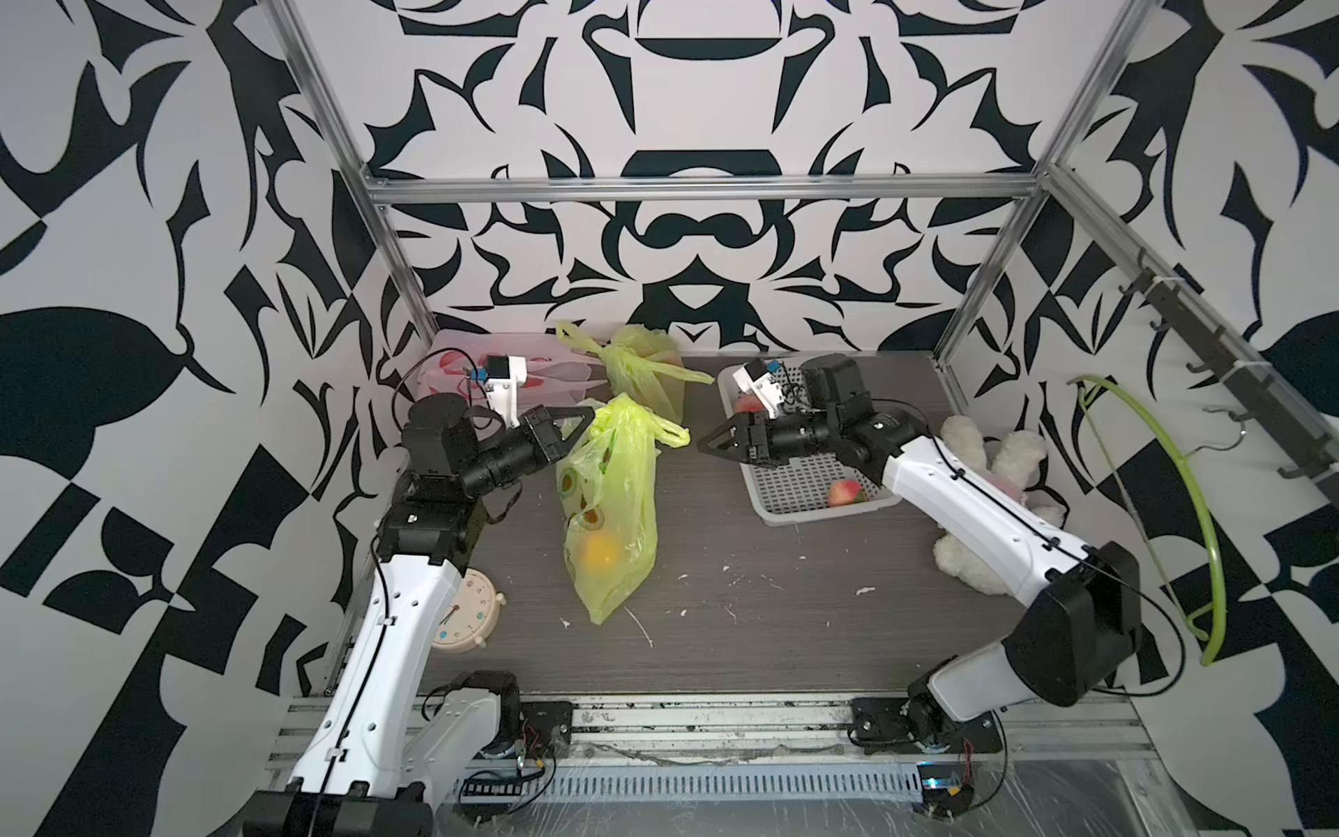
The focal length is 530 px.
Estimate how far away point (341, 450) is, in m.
0.904
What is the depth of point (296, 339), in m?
0.800
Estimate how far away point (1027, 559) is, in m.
0.454
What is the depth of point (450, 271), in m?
1.102
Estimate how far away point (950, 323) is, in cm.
120.4
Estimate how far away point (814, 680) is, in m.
0.802
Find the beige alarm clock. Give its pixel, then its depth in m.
(475, 607), 0.840 m
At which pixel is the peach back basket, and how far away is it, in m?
(842, 492), 0.930 m
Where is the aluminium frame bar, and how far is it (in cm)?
(775, 187), 94.3 cm
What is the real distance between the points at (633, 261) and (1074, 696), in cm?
93.5
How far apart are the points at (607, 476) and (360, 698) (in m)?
0.344
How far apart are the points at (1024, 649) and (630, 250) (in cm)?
89.0
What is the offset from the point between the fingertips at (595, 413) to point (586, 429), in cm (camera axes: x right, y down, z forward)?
-0.9, 1.9, -1.3
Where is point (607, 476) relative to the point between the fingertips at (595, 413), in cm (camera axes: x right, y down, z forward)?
1.5, 8.0, 0.2
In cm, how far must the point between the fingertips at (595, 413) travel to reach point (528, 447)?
10.8
